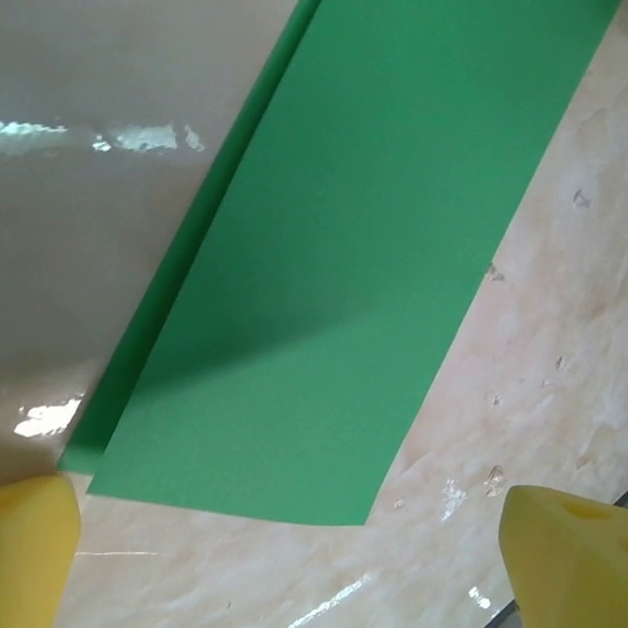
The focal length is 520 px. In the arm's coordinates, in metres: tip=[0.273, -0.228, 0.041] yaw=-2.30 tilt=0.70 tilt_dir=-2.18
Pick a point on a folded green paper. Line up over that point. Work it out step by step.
Folded green paper: pixel (361, 262)
Going straight down, the gripper lands at: (211, 438)
Gap right in the image ~ 0.043 m
Gap up in the image ~ 0.033 m
Image right, in the arm's axes = (cos(yaw), sin(yaw)) = (cos(-2.30), sin(-2.30)) = (-0.666, -0.746)
Image up, in the arm's axes = (-sin(yaw), cos(yaw)) = (0.746, -0.666)
Move = gap right * image right + gap up * image up = 0.043 * (-0.666, -0.746) + 0.033 * (0.746, -0.666) = (-0.004, -0.054) m
New position = tip + move = (0.273, -0.228) + (-0.004, -0.054) = (0.269, -0.282) m
Distance to move = sqrt((-0.004)**2 + (-0.054)**2) = 0.054 m
Lined up to begin with (within 0.02 m)? 0.054 >= 0.02, so no
